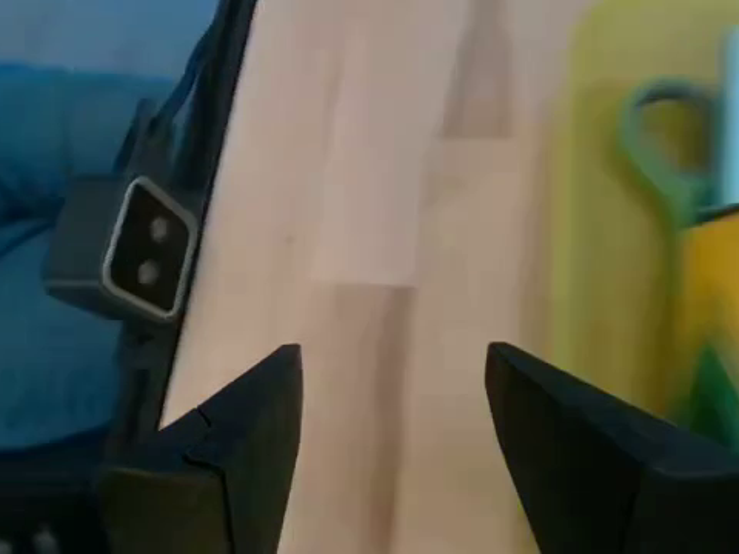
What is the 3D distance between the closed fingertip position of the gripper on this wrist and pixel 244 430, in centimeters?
5.0

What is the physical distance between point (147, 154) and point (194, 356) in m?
0.10

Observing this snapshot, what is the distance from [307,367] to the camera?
0.20 meters

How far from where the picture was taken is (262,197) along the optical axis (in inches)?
9.01

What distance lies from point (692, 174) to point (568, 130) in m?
0.05

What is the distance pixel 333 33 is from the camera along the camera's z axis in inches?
10.22

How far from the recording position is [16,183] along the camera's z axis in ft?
1.37

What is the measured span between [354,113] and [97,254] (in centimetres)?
13.4

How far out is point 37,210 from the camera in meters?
0.43

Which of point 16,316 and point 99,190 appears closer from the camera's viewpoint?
point 99,190

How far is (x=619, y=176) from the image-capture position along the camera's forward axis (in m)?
0.21

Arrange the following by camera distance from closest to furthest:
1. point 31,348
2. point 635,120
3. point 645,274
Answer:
point 645,274 → point 635,120 → point 31,348

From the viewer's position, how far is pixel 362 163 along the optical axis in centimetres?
22.9

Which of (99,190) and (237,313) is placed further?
(237,313)

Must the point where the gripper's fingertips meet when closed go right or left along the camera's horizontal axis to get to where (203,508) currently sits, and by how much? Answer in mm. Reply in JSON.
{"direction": "left", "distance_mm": 25}

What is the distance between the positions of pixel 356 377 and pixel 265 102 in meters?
0.15

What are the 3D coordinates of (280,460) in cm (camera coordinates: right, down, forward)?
(-1.5, 3.1, 8.4)

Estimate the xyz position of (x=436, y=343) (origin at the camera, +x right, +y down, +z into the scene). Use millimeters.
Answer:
(26, 26, 196)

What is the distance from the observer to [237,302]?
0.696 ft

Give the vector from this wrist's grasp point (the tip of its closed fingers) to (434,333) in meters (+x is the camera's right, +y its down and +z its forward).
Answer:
(0.019, 0.003, 0.088)

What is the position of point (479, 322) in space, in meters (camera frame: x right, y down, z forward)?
(0.043, 0.018, 0.197)

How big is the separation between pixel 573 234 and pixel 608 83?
0.258ft

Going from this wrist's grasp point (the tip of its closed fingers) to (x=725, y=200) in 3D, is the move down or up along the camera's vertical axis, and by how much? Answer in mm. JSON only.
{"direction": "up", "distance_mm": 43}

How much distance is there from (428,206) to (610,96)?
0.10 meters

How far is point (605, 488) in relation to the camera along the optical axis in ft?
0.21

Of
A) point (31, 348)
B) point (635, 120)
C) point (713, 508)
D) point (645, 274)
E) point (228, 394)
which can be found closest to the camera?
point (713, 508)
